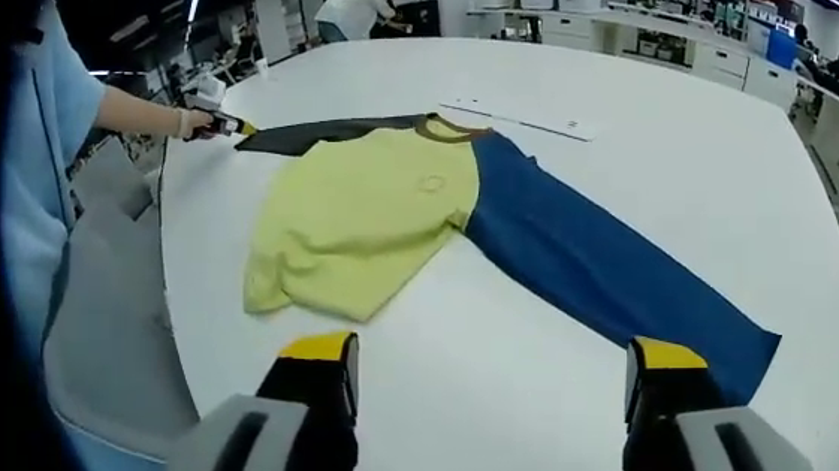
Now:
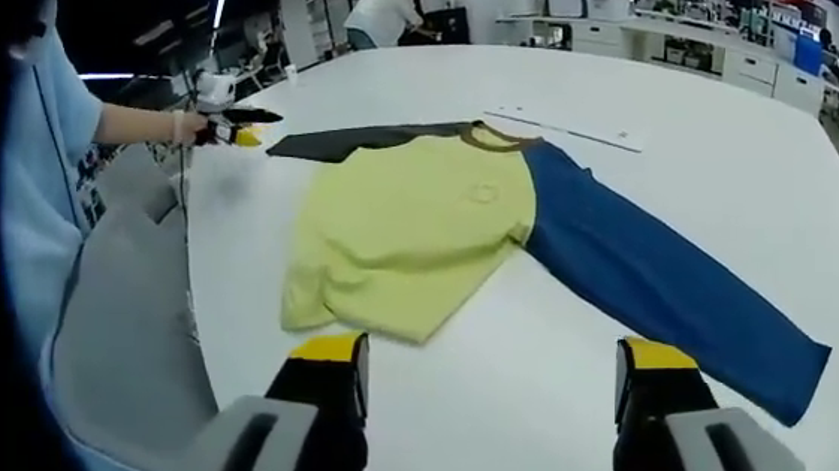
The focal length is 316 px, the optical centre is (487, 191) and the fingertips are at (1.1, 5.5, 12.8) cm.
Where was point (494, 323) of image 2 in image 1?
[432, 304]
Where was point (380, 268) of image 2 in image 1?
[331, 253]
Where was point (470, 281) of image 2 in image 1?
[412, 265]
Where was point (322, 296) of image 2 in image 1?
[279, 281]
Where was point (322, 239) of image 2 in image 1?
[281, 228]
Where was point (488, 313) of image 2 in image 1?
[427, 294]
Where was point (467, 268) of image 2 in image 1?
[410, 252]
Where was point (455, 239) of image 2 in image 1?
[401, 226]
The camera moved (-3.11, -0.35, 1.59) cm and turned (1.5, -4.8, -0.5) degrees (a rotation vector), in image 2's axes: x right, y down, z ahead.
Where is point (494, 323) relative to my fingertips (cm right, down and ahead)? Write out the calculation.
Same point in image 1: (432, 304)
Lens distortion: too large to triangulate
Estimated depth ~ 23.1 cm
Right of the camera ~ 0.5 cm
Down from the camera ~ 10.3 cm
From the fingertips = (right, down, depth) - fingertips = (0.5, 10.3, 23.1) - (1.1, 5.5, 12.8) = (-0.6, 4.8, 10.3) cm
Between the fingers? no
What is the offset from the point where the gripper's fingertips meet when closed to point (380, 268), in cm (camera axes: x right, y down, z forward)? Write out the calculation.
Same point in image 1: (331, 253)
Lens distortion: too large to triangulate
Estimated depth ~ 27.0 cm
Right of the camera ~ -9.7 cm
Down from the camera ~ 7.0 cm
From the fingertips = (right, down, depth) - fingertips = (-9.7, 7.0, 27.0) - (1.1, 5.5, 12.8) = (-10.8, 1.5, 14.2) cm
Between the fingers? no
